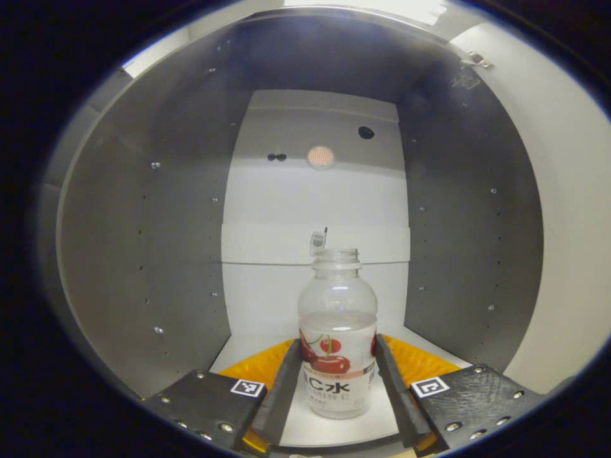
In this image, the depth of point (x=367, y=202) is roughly 37.7 centimetres.
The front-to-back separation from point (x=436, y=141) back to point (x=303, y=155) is 11.7 centimetres.
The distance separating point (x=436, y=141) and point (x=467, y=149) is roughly 8.2 centimetres.
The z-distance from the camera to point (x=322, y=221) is 36.7 centimetres.
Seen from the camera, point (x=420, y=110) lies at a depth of 29.3 centimetres.
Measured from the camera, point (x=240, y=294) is 34.5 centimetres away.
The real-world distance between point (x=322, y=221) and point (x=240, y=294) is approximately 21.5 centimetres.
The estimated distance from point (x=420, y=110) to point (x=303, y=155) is 26.5 centimetres.
